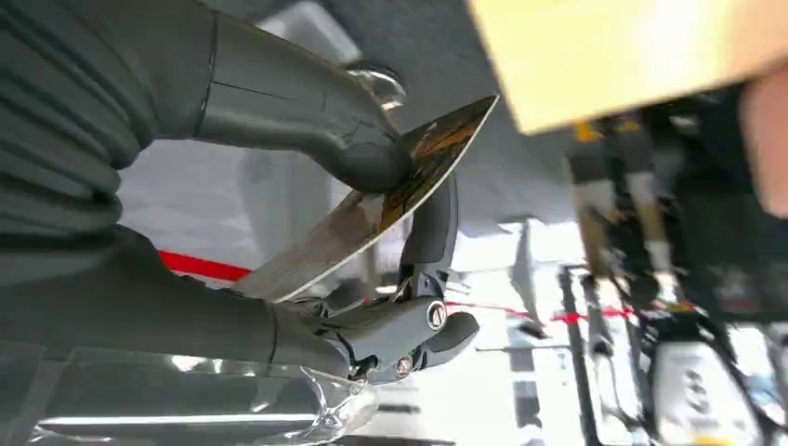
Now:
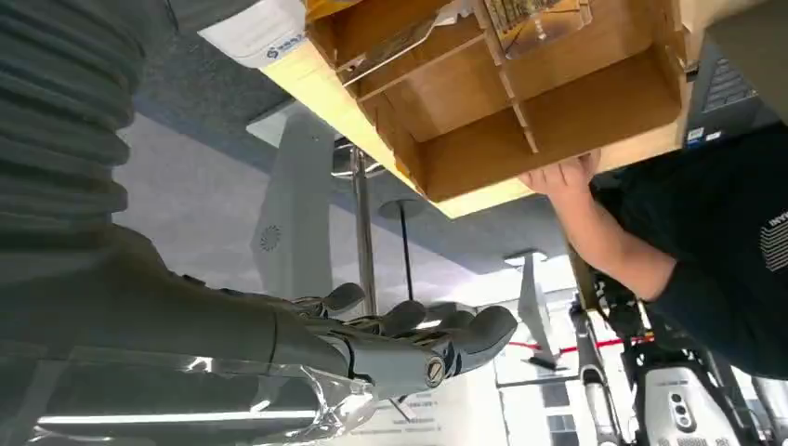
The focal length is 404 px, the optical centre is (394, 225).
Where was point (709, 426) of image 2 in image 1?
[725, 407]
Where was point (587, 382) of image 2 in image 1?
[595, 353]
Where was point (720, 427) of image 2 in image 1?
[737, 408]
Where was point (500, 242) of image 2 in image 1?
[498, 203]
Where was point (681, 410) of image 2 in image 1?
[696, 387]
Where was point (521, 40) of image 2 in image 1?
out of view
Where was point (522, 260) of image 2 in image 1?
[518, 226]
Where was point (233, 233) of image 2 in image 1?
[214, 172]
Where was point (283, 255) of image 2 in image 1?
[275, 190]
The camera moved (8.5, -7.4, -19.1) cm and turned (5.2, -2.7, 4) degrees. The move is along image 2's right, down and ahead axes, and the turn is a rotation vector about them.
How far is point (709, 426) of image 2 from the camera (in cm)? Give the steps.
Same point in image 1: (725, 407)
Lens distortion: small
With the camera's turn undone = (725, 407) rotated by (-5.2, 2.7, -4) degrees = (789, 435)
Parallax in x = 789 - 709 = 80 px
Pixels from centre = 789 - 394 = 395 px
Depth = (focal length · move right - pixels from centre · move ahead) / parallax = (404 · 8.5 - 395 · (-19.1)) / 80 = (3434 - (-7544.5)) / 80 = 10978.5 / 80 = 137.2 cm
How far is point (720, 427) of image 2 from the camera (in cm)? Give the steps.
Same point in image 1: (737, 408)
Lens distortion: small
With the camera's turn undone = (737, 408) rotated by (-5.2, 2.7, -4) degrees = (803, 436)
Parallax in x = 803 - 720 = 83 px
Pixels from centre = 803 - 394 = 409 px
Depth = (focal length · move right - pixels from centre · move ahead) / parallax = (404 · 8.5 - 409 · (-19.1)) / 83 = (3434 - (-7811.9)) / 83 = 11245.9 / 83 = 135.5 cm
